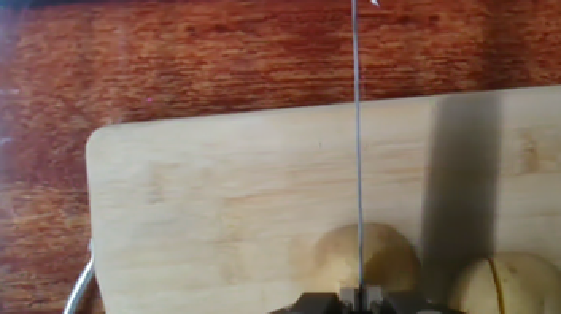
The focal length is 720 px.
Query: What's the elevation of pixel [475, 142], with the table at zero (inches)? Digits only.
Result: 0.7
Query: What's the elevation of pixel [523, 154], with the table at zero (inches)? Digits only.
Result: 0.7
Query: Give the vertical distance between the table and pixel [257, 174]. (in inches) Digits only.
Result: 0.7
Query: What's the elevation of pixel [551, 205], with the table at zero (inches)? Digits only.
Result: 0.7
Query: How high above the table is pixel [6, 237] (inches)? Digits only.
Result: 0.0
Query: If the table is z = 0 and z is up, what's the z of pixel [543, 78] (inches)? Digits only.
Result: 0.0
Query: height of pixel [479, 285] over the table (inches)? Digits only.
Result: 1.3
